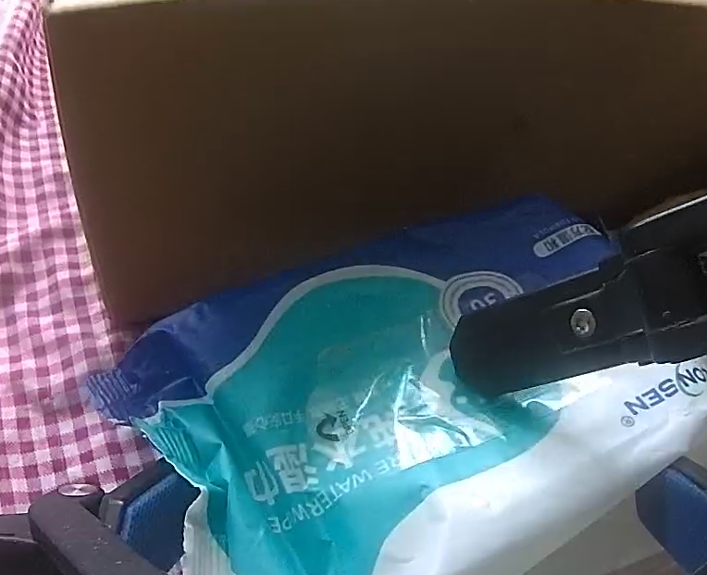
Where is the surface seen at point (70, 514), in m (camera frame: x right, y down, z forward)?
(-0.042, 0.032, 0.091)

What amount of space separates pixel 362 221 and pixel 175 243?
0.06 meters

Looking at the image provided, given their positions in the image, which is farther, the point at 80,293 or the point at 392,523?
the point at 80,293

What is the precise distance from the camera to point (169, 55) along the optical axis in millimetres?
152

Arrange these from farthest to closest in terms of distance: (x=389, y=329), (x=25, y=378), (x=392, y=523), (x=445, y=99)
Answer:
(x=25, y=378), (x=445, y=99), (x=389, y=329), (x=392, y=523)

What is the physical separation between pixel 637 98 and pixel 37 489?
0.692 feet

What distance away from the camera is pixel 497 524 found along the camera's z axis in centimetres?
12.2

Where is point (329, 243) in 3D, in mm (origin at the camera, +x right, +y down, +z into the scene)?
(-7, -13, 213)

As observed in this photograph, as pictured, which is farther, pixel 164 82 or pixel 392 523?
pixel 164 82

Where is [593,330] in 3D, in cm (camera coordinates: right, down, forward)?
(4.2, 0.7, 11.6)

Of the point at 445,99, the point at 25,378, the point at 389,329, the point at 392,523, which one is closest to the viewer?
the point at 392,523

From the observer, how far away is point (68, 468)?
0.19m

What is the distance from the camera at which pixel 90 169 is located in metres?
0.17

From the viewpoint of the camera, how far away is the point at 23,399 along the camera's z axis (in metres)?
0.20

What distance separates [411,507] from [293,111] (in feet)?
0.33

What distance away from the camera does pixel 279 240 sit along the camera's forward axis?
208 millimetres

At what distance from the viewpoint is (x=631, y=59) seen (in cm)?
17.9

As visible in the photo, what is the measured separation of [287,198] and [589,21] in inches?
3.78

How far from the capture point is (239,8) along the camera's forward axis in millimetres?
145

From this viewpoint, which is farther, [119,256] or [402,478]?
[119,256]

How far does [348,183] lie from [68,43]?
0.285 feet

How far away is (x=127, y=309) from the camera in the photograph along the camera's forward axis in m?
0.22
